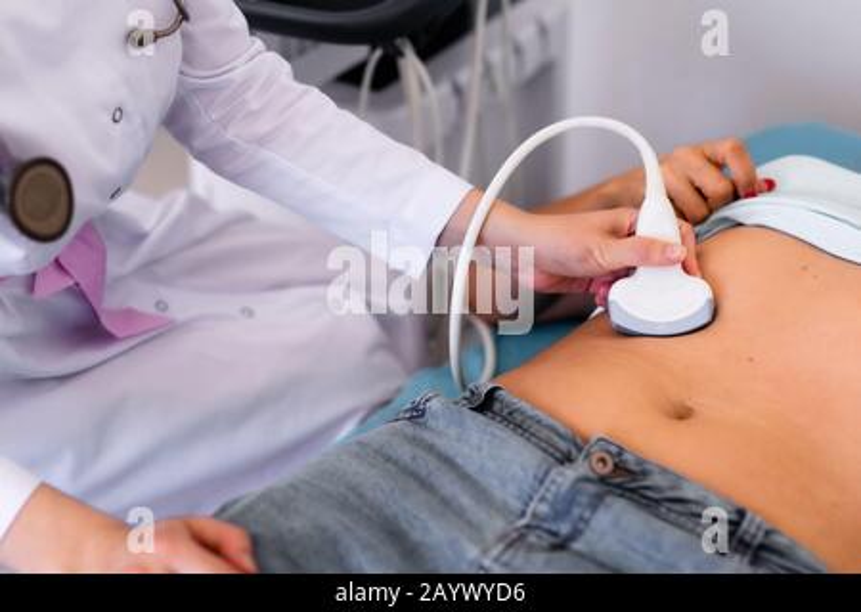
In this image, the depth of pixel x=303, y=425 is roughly 127.2 centimeters.
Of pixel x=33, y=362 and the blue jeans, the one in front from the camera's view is the blue jeans.
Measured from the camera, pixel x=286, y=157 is 120.9 centimeters away.
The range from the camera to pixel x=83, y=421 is 117.5 centimeters.
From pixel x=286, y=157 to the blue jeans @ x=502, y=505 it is 38.1 centimeters.
